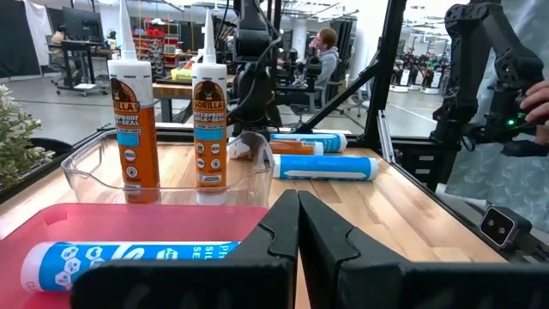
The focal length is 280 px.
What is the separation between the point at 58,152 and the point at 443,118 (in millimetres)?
1010

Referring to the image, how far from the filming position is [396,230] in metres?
0.442

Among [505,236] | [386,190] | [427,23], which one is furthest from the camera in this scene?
[427,23]

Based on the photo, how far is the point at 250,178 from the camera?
0.351 m

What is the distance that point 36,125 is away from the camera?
0.337m

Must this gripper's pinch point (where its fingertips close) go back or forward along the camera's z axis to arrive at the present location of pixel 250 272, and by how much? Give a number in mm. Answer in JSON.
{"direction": "back", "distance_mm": 75}

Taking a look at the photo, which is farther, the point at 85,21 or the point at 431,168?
the point at 85,21

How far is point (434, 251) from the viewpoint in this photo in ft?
1.309

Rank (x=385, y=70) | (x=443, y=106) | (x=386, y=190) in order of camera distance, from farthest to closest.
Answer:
(x=443, y=106) > (x=385, y=70) > (x=386, y=190)

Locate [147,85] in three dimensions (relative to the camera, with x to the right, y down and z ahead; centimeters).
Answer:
(-16.5, -9.2, 35.6)

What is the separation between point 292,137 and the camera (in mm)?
700

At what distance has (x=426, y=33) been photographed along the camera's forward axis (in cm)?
451.4

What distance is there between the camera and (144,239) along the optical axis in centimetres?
33.7

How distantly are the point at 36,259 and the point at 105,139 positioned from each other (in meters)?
0.225

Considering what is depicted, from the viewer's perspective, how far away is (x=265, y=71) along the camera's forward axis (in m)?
0.529

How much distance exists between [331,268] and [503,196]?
3.182 m

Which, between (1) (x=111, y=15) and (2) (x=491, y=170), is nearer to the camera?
(2) (x=491, y=170)

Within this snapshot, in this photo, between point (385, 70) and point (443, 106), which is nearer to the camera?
point (385, 70)

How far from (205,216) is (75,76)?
6092mm

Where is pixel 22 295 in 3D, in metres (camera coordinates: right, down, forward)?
(-0.247, 0.135, 0.268)

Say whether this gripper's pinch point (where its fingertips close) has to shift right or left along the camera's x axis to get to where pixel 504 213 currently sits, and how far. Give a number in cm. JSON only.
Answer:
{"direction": "right", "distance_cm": 32.7}

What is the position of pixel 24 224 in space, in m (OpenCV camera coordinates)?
(-0.258, 0.069, 0.282)

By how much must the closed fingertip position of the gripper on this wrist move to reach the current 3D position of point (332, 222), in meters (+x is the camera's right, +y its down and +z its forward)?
(0.005, -0.001, -0.033)

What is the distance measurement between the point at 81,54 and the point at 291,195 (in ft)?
20.412

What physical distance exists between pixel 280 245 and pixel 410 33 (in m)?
5.424

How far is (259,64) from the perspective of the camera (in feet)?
1.710

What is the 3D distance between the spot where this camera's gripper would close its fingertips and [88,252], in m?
0.269
